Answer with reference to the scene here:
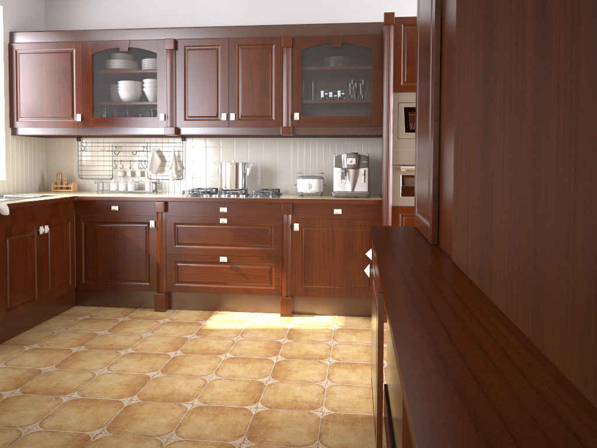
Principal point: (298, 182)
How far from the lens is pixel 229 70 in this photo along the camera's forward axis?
3.68 metres

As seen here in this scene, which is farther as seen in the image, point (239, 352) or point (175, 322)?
point (175, 322)

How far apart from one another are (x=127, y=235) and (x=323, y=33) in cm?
199

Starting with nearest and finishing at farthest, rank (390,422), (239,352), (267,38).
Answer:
1. (390,422)
2. (239,352)
3. (267,38)

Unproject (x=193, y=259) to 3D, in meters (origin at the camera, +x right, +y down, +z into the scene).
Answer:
(-0.74, 0.54, 3.64)

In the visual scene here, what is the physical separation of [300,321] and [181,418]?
1.41 m

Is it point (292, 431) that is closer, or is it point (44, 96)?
point (292, 431)

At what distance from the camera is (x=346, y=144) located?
160 inches

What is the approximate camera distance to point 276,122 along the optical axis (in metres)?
3.66

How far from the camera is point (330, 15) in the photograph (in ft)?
13.3

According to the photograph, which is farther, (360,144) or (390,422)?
(360,144)

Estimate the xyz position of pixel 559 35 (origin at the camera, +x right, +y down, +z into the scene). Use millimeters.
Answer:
(670, -377, 1324)

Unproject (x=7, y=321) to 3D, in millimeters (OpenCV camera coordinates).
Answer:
(-1714, 816, 3040)

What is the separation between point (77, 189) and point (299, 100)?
80.0 inches

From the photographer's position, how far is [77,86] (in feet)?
12.5

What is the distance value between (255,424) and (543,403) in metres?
1.75

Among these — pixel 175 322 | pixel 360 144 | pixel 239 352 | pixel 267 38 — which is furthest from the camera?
pixel 360 144

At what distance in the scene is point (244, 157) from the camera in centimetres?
416

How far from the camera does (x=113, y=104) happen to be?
3.79 metres

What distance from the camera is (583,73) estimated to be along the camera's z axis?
132 cm

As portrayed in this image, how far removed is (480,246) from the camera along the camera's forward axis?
4.48 ft

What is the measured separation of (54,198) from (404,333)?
319 cm

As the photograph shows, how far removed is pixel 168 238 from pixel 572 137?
2.89m
